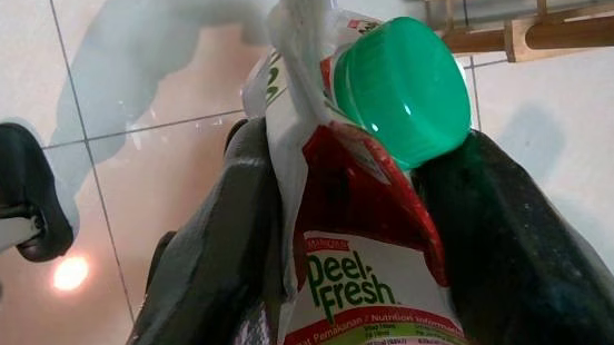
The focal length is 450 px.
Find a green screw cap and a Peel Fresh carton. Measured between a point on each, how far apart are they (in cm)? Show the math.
Green screw cap: pixel (400, 91), depth ≈ 7.2 cm
Peel Fresh carton: pixel (356, 275), depth ≈ 9.2 cm
Difference across the image ≈ 3.7 cm
Depth difference = 9.2 - 7.2 = 2.0 cm
Distance = sqrt(difference across the image^2 + depth difference^2) = sqrt(3.7^2 + 2.0^2) = 4.2 cm
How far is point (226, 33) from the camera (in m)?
0.626
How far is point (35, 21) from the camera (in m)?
0.591
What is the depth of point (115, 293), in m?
0.652
